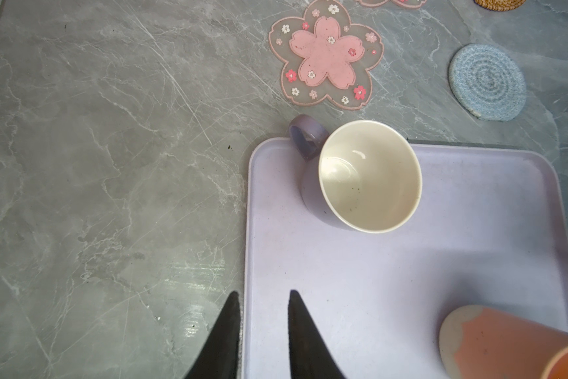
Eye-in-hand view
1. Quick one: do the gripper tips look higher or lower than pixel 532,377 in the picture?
In the picture, the gripper tips appear higher than pixel 532,377.
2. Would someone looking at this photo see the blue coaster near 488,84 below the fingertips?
No.
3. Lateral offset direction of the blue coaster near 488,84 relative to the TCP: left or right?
It's right for the blue coaster near 488,84.
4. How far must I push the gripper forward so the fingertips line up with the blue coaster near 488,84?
252 millimeters forward.
